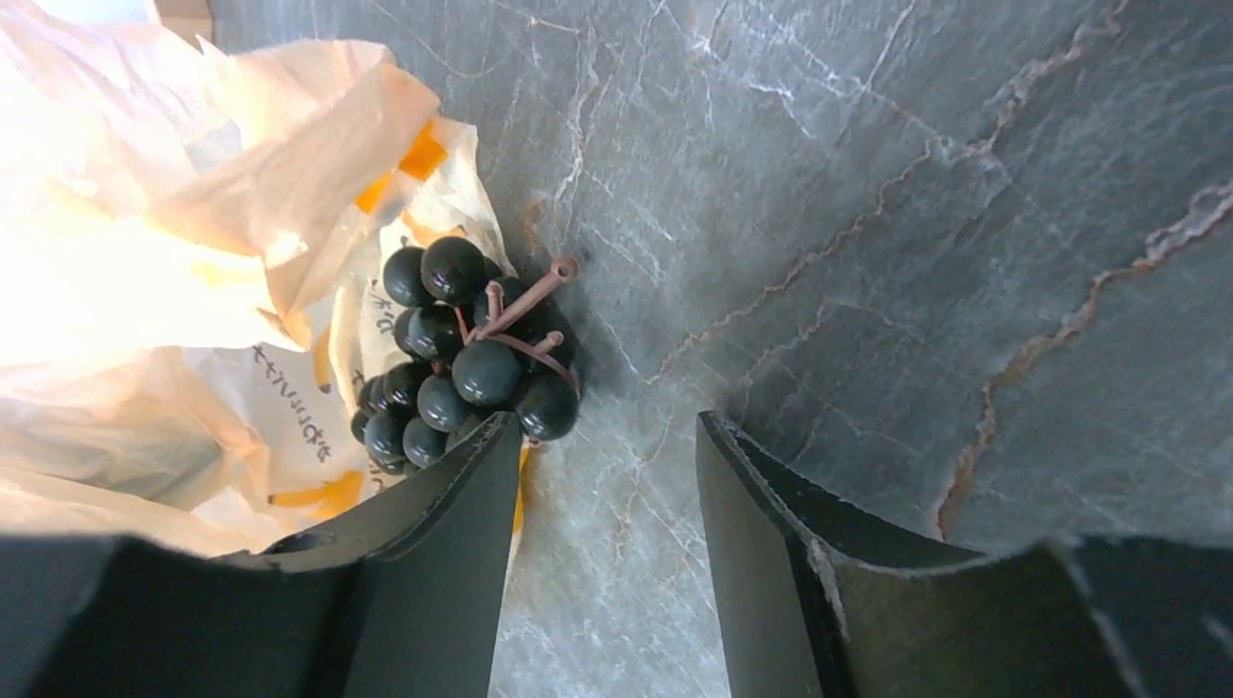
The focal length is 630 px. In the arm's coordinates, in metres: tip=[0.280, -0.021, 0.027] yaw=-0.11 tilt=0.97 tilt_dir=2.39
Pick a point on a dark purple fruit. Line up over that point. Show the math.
Dark purple fruit: at (409, 294)
Going straight down, the gripper lands at: (669, 399)
Gap right in the image ~ -0.076 m
Gap up in the image ~ 0.019 m
Image right, in the arm's axes = (cos(yaw), sin(yaw)) = (cos(-0.11), sin(-0.11)) = (0.994, -0.110)
Image up, in the arm's axes = (-sin(yaw), cos(yaw)) = (0.110, 0.994)
Move = gap right * image right + gap up * image up = -0.076 * (0.994, -0.110) + 0.019 * (0.110, 0.994) = (-0.073, 0.027) m
Goal = tip + move = (0.280, -0.021) + (-0.073, 0.027) = (0.207, 0.006) m
Length of the move = sqrt((-0.073)**2 + 0.027**2) = 0.078 m
Lined up before moving (within 0.02 m)? 0.078 >= 0.02, so no
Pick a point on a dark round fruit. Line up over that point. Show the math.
Dark round fruit: at (451, 268)
Going straight down, the gripper lands at: (669, 399)
Gap right in the image ~ -0.060 m
Gap up in the image ~ 0.029 m
Image right, in the arm's axes = (cos(yaw), sin(yaw)) = (cos(-0.11), sin(-0.11)) = (0.994, -0.110)
Image up, in the arm's axes = (-sin(yaw), cos(yaw)) = (0.110, 0.994)
Move = gap right * image right + gap up * image up = -0.060 * (0.994, -0.110) + 0.029 * (0.110, 0.994) = (-0.056, 0.035) m
Goal = tip + move = (0.280, -0.021) + (-0.056, 0.035) = (0.224, 0.014) m
Length of the move = sqrt((-0.056)**2 + 0.035**2) = 0.066 m
Lined up before moving (within 0.02 m)? 0.066 >= 0.02, so no
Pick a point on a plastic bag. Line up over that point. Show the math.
Plastic bag: at (229, 202)
Going straight down, the gripper lands at: (669, 399)
Gap right in the image ~ -0.041 m
Gap up in the image ~ 0.054 m
Image right, in the arm's axes = (cos(yaw), sin(yaw)) = (cos(-0.11), sin(-0.11)) = (0.994, -0.110)
Image up, in the arm's axes = (-sin(yaw), cos(yaw)) = (0.110, 0.994)
Move = gap right * image right + gap up * image up = -0.041 * (0.994, -0.110) + 0.054 * (0.110, 0.994) = (-0.035, 0.058) m
Goal = tip + move = (0.280, -0.021) + (-0.035, 0.058) = (0.245, 0.037) m
Length of the move = sqrt((-0.035)**2 + 0.058**2) = 0.068 m
Lined up before moving (within 0.02 m)? 0.068 >= 0.02, so no
